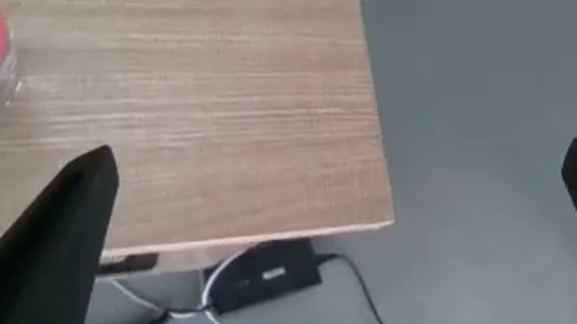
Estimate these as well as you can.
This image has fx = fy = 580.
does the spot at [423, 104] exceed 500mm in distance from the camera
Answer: yes
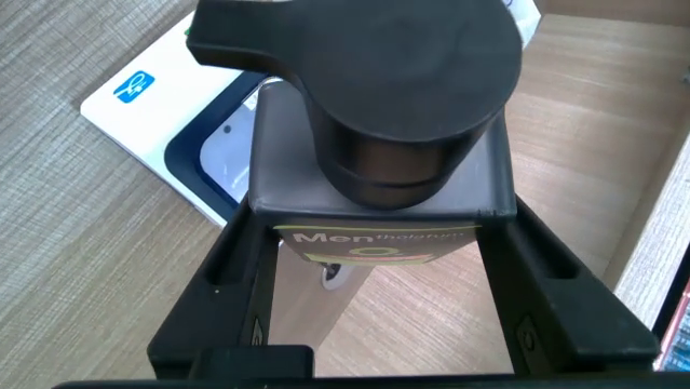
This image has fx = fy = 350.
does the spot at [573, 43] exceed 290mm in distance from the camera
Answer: yes
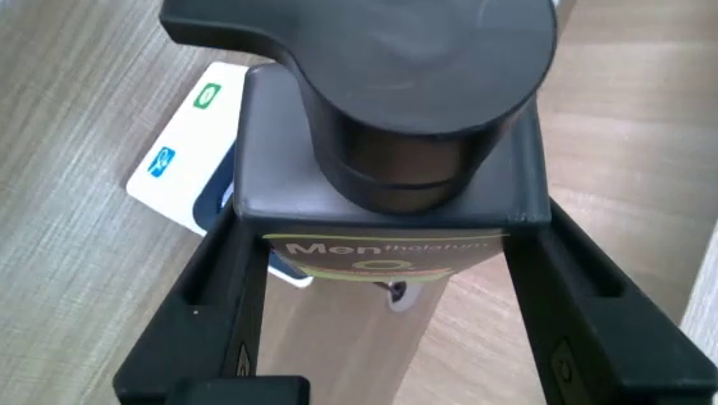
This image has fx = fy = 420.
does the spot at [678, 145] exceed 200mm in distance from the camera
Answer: yes
